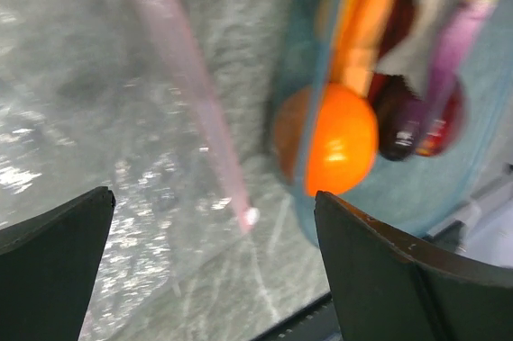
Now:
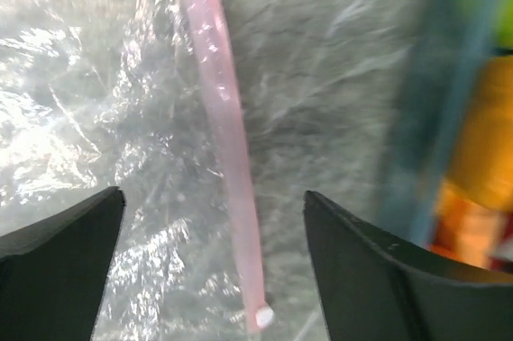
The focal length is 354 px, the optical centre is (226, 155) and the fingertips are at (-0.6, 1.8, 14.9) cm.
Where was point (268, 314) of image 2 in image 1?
[253, 213]
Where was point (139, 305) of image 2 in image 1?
[145, 248]
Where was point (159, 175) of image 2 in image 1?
[129, 123]
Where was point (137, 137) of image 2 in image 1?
[98, 93]
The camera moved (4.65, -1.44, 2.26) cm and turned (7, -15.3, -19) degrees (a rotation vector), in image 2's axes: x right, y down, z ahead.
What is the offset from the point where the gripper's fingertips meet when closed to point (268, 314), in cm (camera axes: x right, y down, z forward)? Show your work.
In image 1: (253, 213)
Lens distortion: small
Without the rotation = (253, 213) rotated by (-7, 15.3, 19) degrees = (323, 285)
Shift in x = 323 - 268 = 55 px
Pixels from centre = 323 - 226 = 97 px
Depth = (focal length * move right - pixels from centre * move ahead) / shift = (354 * 4.65 - 97 * 2.26) / 55 = (1646.1 - 219.22) / 55 = 1426.88 / 55 = 25.9 cm
Right of the camera = (x - centre x) * depth / focal length = (268 - 226) * 25.9 / 354 = 3.1 cm
Down from the camera = (y - centre y) * depth / focal length = (314 - 155) * 25.9 / 354 = 11.6 cm
From the fingertips = (right, down, depth) - fingertips = (3.1, 11.6, 25.9) - (-0.6, 1.8, 14.9) = (3.7, 9.8, 11.0) cm
Is that point where the fingertips would close? no
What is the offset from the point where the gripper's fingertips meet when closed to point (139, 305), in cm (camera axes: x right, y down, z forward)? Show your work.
In image 1: (145, 248)
Lens distortion: small
Without the rotation = (145, 248) rotated by (-7, 15.3, 19) degrees = (205, 275)
Shift in x = 205 - 139 = 66 px
Pixels from centre = 205 - 226 = -21 px
Depth = (focal length * move right - pixels from centre * move ahead) / shift = (354 * 4.65 - (-21) * 2.26) / 66 = (1646.1 - (-47.46)) / 66 = 1693.56 / 66 = 25.7 cm
Right of the camera ~ -6.4 cm
Down from the camera ~ 11.1 cm
From the fingertips = (right, down, depth) - fingertips = (-6.4, 11.1, 25.7) - (-0.6, 1.8, 14.9) = (-5.8, 9.3, 10.8) cm
Is that point where the fingertips would close? no
